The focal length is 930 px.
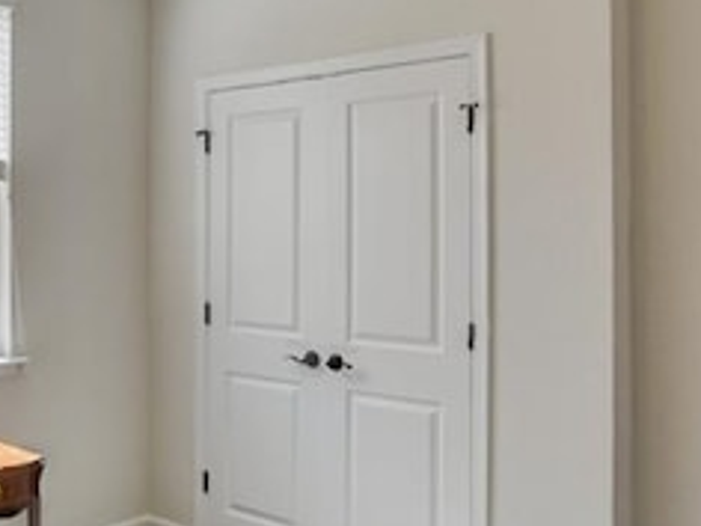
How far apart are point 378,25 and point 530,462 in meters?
1.62

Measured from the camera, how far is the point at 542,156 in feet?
10.8

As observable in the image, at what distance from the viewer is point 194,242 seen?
13.5 ft

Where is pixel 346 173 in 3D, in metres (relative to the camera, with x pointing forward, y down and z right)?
(3.70, -0.35, -0.03)

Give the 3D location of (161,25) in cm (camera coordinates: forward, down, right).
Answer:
(417, -110, -87)

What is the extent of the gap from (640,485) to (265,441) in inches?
55.2

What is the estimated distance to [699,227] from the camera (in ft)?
10.6

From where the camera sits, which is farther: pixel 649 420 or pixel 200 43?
pixel 200 43

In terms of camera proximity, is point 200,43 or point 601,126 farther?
point 200,43

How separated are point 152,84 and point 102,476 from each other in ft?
5.81

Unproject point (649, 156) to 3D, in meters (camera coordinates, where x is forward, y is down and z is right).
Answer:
(3.29, -0.36, 0.93)

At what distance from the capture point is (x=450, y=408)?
3.52 metres

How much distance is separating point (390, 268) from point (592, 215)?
76 cm

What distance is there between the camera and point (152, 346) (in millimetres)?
4292

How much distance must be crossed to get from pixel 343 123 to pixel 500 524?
1507mm

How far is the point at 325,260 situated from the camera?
12.4ft

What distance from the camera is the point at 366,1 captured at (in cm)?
360

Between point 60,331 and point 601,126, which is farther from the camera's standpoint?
point 60,331

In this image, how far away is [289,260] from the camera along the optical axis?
153 inches

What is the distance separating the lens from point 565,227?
3257mm

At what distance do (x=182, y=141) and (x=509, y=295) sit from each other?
1.61 m
